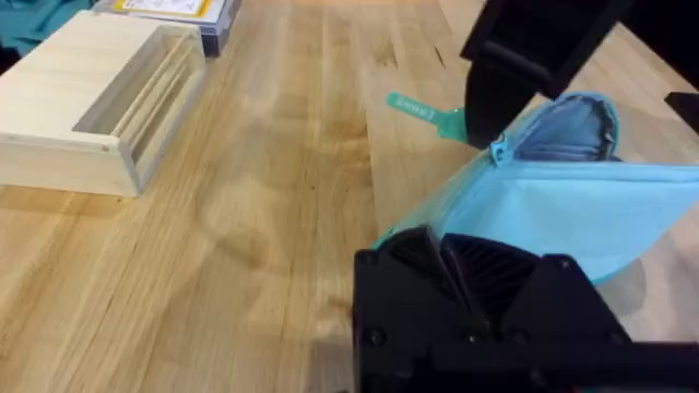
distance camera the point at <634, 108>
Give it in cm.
47.2
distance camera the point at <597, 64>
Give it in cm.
54.3
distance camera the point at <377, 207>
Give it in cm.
32.0
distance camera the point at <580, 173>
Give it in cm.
21.0
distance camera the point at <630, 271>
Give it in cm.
30.5
